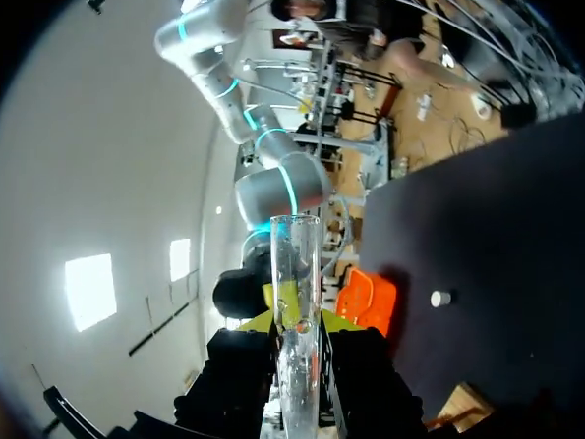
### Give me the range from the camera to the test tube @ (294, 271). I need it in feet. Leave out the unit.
0.3

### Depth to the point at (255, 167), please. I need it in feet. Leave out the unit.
17.4

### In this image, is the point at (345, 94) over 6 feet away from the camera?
yep

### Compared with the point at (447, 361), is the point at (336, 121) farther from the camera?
yep

